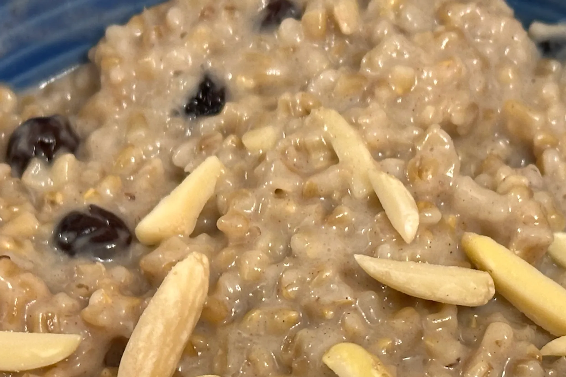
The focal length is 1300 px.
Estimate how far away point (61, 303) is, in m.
0.16
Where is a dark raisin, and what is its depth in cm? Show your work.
Location: (92, 234)
Edges: (53, 233), (131, 235)
Size in pixels = sqrt((131 - 53)**2 + (235 - 233)**2) = 78 px
Actual size ~ 1.0 cm
Depth = focal length * actual size / size in pixels = 1300 * 1.0 / 78 = 16.7 cm
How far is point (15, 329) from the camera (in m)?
0.16
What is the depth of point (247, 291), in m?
0.16
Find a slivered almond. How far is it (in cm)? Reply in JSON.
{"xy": [161, 335], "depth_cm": 15.6}
